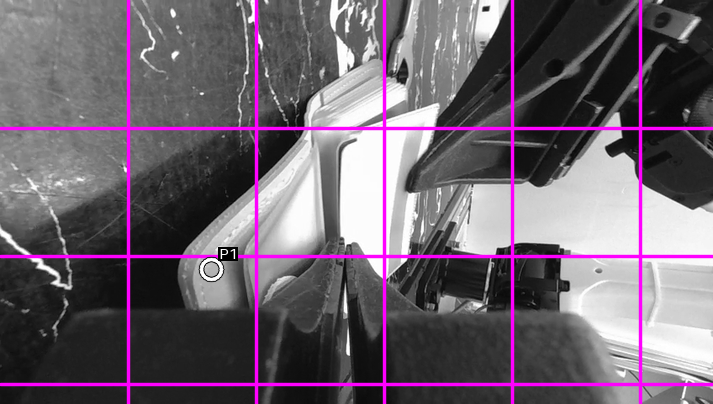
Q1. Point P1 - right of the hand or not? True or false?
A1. false

